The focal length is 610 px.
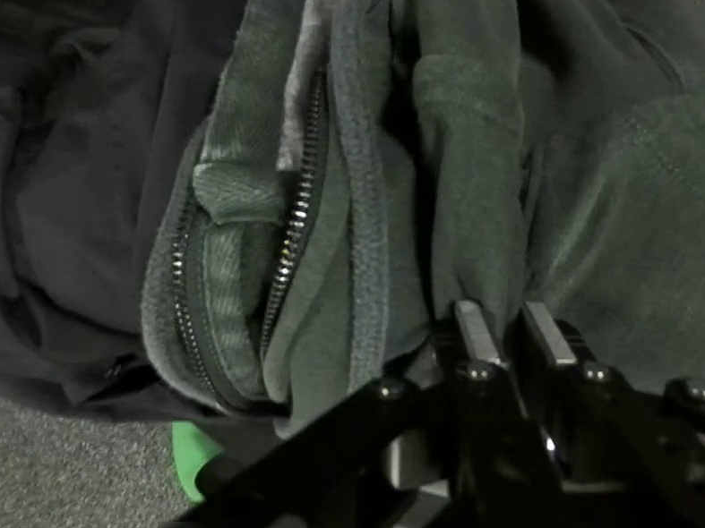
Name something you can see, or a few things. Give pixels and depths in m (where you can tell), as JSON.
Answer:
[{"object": "grey-green hoodie", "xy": [653, 244]}, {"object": "black jacket", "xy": [81, 146], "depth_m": 0.195}]

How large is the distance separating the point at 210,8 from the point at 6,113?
0.242 ft

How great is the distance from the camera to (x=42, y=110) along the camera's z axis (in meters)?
0.209

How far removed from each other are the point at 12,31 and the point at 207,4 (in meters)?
0.082

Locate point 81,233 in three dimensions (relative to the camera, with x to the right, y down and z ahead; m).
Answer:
(-0.081, -0.009, 0.189)

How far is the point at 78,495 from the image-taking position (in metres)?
1.358

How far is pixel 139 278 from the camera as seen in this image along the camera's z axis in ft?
0.628

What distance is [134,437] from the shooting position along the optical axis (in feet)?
4.152

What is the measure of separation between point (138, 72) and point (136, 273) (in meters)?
0.066

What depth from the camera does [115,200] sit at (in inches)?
7.42

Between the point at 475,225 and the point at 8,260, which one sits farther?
the point at 8,260

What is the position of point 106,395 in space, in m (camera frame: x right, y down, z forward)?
(-0.101, 0.054, 0.259)

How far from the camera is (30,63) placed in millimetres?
221

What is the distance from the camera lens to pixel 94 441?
1284mm

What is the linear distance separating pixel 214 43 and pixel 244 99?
46mm

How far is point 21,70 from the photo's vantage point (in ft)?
0.713

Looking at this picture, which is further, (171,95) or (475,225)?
(171,95)

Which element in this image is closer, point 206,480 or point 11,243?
point 11,243
